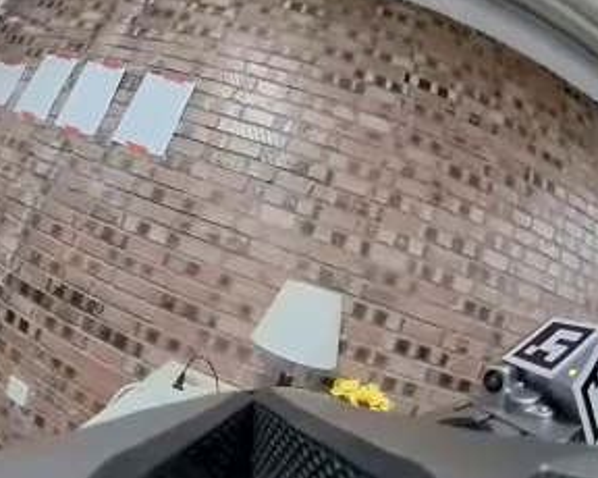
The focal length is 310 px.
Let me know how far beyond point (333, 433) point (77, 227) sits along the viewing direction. About 81.4cm.
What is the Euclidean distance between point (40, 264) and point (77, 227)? Best guess: 20.1cm.
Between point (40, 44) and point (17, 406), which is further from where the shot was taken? It's point (40, 44).
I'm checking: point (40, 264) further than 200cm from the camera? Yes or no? no
